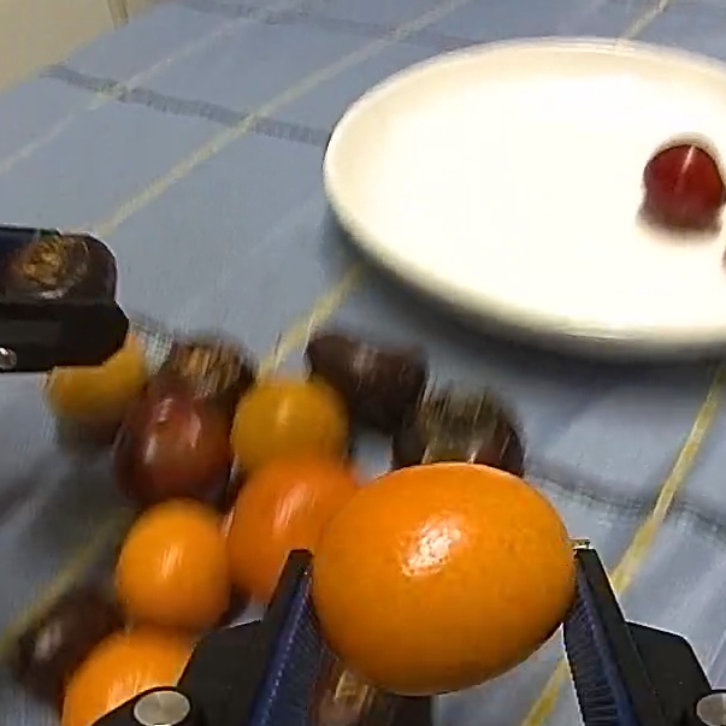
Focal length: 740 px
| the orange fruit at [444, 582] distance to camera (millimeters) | 99 |
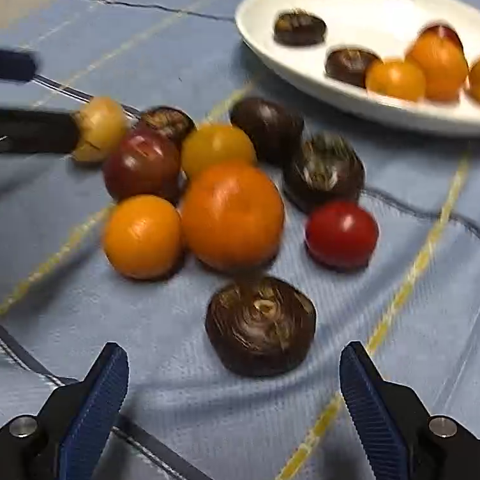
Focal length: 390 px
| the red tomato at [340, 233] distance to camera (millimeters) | 159 |
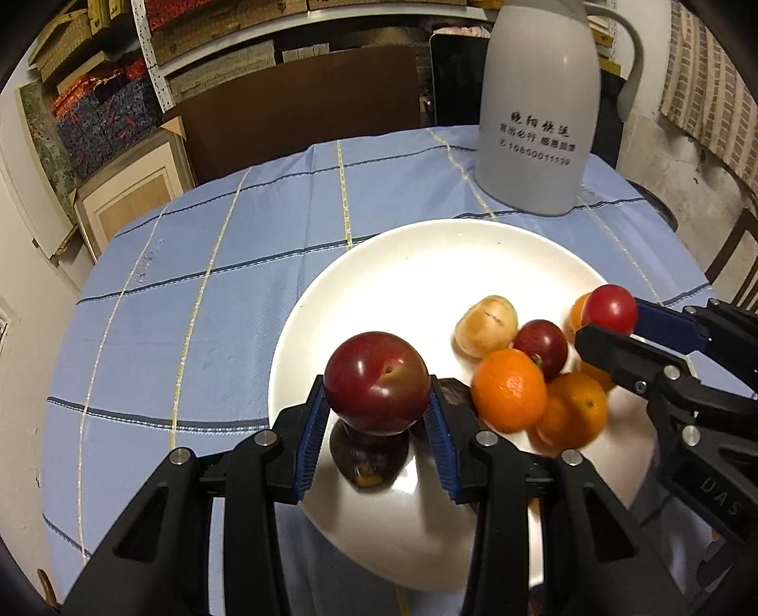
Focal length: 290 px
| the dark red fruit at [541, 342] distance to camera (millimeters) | 148 |
